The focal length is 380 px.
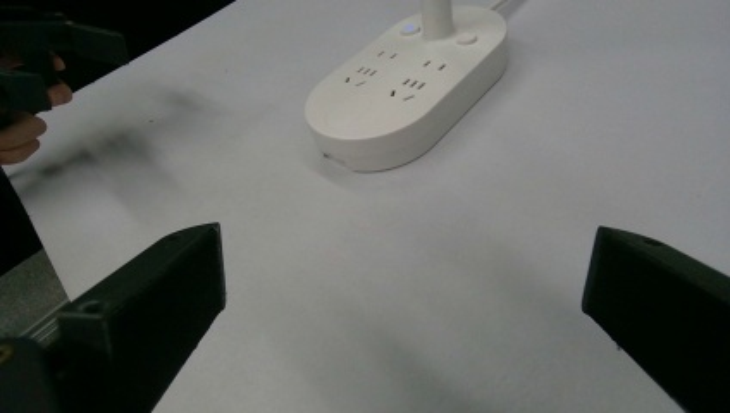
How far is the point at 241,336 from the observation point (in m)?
0.20

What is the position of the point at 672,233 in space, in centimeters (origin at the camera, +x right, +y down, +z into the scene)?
(14.6, 1.3, 17.7)

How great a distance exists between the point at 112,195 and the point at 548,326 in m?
0.33

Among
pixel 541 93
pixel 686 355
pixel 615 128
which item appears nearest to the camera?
pixel 686 355

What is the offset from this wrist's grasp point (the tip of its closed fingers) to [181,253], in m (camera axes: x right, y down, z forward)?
(-0.046, 0.003, -0.036)

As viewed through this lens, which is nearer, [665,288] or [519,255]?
[665,288]

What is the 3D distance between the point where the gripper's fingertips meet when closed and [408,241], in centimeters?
10.2

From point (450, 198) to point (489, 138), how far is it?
5.6 centimetres

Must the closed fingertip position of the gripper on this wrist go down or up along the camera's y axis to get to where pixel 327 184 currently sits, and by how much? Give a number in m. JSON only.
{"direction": "up", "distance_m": 0.021}

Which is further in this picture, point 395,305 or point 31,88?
point 31,88

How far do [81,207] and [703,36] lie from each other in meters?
0.49

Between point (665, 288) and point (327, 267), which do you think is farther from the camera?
point (327, 267)

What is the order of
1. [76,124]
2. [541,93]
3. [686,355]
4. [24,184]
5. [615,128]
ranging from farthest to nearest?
[76,124]
[24,184]
[541,93]
[615,128]
[686,355]

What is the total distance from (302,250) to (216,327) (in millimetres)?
64

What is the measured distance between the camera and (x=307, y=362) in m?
0.18

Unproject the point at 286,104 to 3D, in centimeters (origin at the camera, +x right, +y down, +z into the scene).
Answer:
(-7.0, -9.2, 33.7)

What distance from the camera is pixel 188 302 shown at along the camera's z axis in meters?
0.08

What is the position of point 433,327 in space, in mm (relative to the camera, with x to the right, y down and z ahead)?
(33, 58, 178)

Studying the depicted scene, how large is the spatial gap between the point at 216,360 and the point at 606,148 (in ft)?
0.81

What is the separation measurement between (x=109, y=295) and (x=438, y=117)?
8.41 inches

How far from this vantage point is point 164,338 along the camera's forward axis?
6.9 centimetres

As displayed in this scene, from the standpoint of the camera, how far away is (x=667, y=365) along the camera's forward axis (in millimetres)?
71

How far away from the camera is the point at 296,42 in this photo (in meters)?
0.41

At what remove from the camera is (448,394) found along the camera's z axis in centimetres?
15.8

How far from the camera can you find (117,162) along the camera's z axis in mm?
344

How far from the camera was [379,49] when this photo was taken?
0.30 m

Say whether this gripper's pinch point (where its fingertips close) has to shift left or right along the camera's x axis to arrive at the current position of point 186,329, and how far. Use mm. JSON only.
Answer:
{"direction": "left", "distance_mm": 45}
